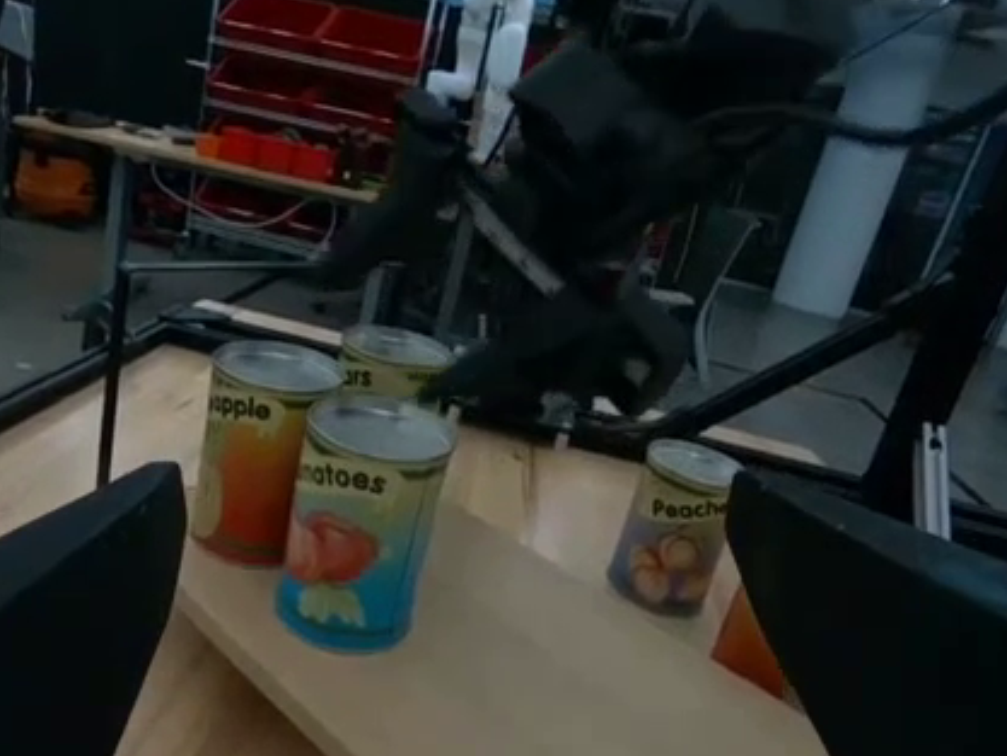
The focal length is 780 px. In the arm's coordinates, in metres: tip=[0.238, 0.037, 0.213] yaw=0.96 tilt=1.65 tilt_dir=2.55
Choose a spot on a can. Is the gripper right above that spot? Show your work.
Can: at (380, 443)
Spot straight below the gripper: below the image
Gap right in the image ~ -0.005 m
Gap up in the image ~ 0.216 m
Image right, in the arm's axes = (cos(yaw), sin(yaw)) = (cos(0.96), sin(0.96)) = (0.574, 0.819)
Image up, in the arm's axes = (-sin(yaw), cos(yaw)) = (-0.819, 0.574)
Move = gap right * image right + gap up * image up = -0.005 * (0.574, 0.819) + 0.216 * (-0.819, 0.574) = (-0.180, 0.120) m
New position = tip + move = (0.238, 0.037) + (-0.180, 0.120) = (0.058, 0.157) m
Length of the move = sqrt((-0.180)**2 + 0.120**2) = 0.216 m
Lined up (within 0.02 m)? 0.216 >= 0.02, so no
